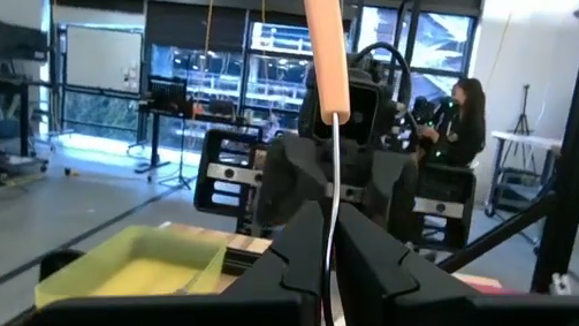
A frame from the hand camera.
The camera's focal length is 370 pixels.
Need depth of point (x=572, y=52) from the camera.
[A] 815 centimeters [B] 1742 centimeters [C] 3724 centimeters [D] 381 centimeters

[D]

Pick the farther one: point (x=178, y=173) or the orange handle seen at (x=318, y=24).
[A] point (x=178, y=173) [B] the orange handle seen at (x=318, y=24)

[A]

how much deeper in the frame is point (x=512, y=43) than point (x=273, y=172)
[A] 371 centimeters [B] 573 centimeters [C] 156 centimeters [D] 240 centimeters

[A]

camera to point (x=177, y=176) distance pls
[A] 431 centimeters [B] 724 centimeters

[A]

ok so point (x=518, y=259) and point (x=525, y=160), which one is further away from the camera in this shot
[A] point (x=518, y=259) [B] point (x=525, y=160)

[B]

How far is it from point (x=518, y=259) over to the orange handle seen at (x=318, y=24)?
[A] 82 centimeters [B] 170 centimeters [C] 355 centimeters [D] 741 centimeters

[C]

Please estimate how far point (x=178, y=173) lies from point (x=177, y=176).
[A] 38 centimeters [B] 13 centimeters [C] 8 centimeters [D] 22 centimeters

[C]

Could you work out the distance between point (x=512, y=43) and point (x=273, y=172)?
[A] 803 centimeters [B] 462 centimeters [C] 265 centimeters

[B]

